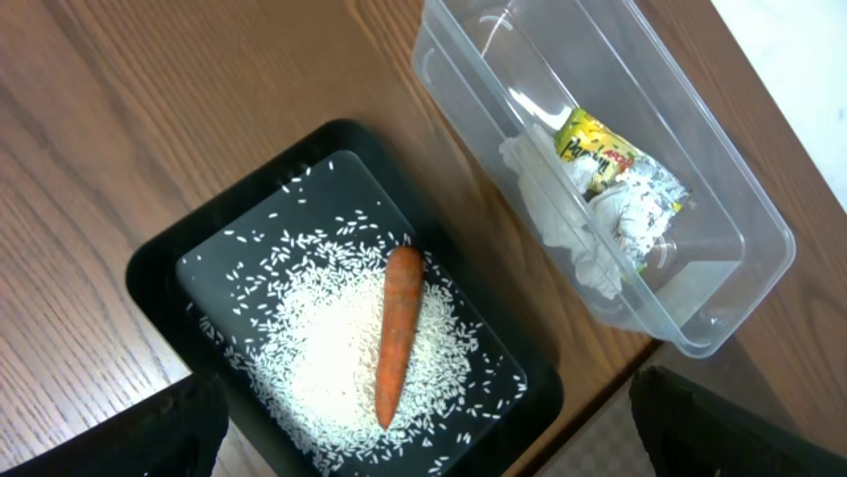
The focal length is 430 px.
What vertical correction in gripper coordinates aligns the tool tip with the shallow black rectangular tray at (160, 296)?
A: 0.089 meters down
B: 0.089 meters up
A: 0.089 meters down
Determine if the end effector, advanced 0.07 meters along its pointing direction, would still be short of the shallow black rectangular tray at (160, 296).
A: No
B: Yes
B: Yes
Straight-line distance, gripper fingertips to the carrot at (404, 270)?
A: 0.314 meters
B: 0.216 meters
B: 0.216 meters
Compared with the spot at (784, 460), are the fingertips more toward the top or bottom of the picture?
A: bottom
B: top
B: top
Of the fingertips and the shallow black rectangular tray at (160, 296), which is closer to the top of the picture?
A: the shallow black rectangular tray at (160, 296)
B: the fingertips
A: the shallow black rectangular tray at (160, 296)
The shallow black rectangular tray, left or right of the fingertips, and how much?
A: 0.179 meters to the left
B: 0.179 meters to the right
A: 0.179 meters to the left
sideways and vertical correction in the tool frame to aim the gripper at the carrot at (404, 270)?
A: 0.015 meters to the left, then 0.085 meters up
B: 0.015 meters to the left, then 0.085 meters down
B: 0.015 meters to the left, then 0.085 meters down
